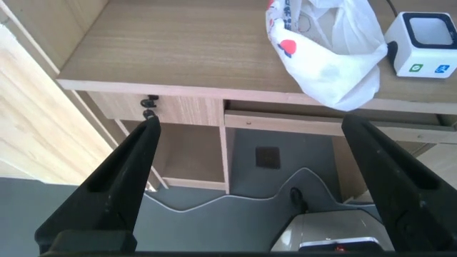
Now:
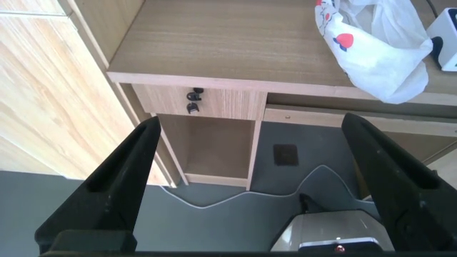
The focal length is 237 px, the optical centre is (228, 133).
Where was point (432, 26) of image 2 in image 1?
[389, 31]
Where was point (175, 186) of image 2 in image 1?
[154, 190]
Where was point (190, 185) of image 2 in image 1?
[170, 188]
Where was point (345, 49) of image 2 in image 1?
[289, 55]
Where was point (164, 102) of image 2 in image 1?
[123, 109]
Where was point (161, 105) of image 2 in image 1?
[121, 111]
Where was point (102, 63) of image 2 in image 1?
[52, 70]
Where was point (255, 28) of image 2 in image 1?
[214, 32]
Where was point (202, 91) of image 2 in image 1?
[157, 97]
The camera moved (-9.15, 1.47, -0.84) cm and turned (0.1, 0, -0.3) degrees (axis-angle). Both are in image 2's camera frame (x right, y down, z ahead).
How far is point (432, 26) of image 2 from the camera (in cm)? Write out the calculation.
Match in image 1: (389, 31)
Lens distortion: small
With the camera's turn undone = (389, 31) rotated by (-0.1, 0, 0.3) degrees = (389, 32)
Disparity in x = 389 - 432 = -43 px
Pixels from centre = 389 - 228 = 161 px
Depth = (focal length * move right - pixels from centre * move ahead) / disparity = (237 * (-9.15) - 161 * (-0.84)) / (-43) = (-2168.55 - (-135.24)) / (-43) = -2033.31 / (-43) = 47.3 cm
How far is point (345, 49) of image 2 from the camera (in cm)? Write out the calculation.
Match in image 1: (289, 55)
Lens distortion: small
With the camera's turn undone = (289, 55) rotated by (-0.1, 0, 0.3) degrees = (289, 56)
Disparity in x = 289 - 345 = -56 px
Pixels from centre = 289 - 228 = 61 px
Depth = (focal length * move right - pixels from centre * move ahead) / disparity = (237 * (-9.15) - 61 * (-0.84)) / (-56) = (-2168.55 - (-51.24)) / (-56) = -2117.31 / (-56) = 37.8 cm
